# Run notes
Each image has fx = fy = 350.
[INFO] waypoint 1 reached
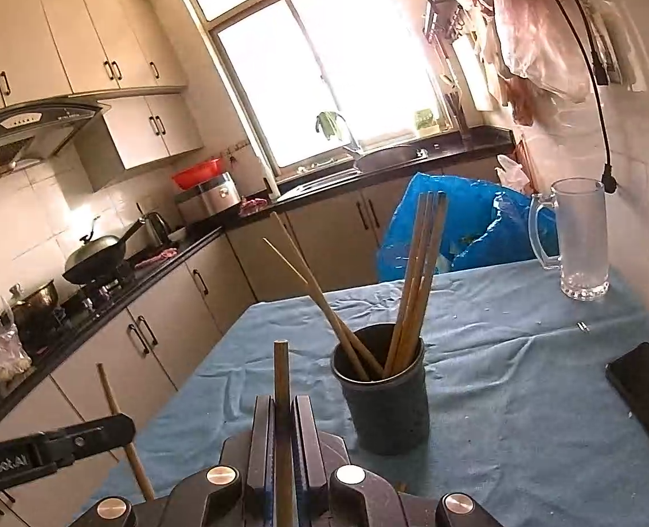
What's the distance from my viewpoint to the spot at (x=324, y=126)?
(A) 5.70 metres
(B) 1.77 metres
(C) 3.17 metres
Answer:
(B)
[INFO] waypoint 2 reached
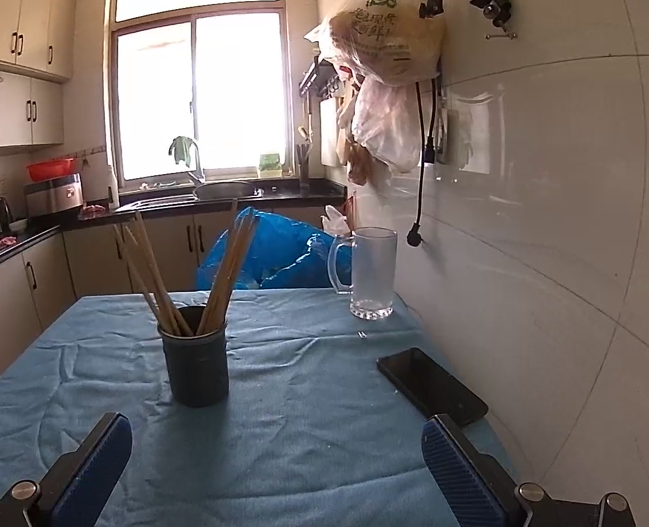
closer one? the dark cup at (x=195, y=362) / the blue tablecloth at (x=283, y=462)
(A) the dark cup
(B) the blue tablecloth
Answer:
(B)
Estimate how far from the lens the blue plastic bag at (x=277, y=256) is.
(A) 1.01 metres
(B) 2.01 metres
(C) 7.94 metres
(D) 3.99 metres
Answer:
(A)
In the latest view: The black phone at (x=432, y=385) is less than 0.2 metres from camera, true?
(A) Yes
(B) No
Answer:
(B)
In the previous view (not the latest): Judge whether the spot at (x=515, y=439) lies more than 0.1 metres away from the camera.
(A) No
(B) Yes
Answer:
(B)
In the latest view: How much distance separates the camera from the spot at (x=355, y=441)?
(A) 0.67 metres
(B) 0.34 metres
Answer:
(B)
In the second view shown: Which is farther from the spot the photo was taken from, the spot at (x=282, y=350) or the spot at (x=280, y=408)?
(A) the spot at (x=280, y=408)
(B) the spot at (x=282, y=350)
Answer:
(B)
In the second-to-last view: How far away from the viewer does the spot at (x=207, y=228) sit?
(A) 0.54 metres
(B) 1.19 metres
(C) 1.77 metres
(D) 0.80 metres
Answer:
(C)
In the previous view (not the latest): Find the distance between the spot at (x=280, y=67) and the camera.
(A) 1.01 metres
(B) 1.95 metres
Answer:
(B)
